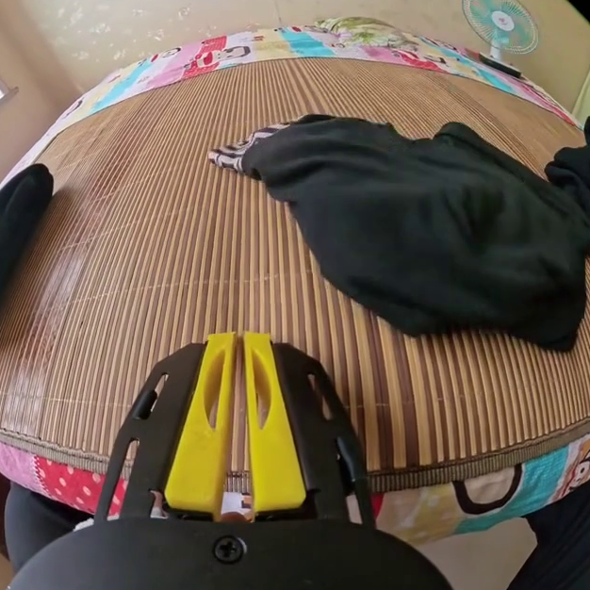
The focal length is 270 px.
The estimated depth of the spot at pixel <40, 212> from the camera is 0.294 metres.
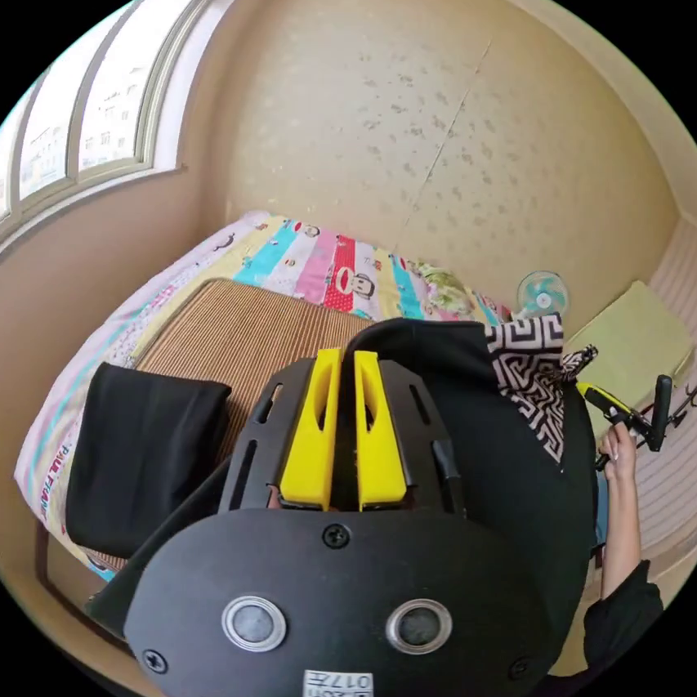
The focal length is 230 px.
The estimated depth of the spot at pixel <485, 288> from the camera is 1.448 metres.
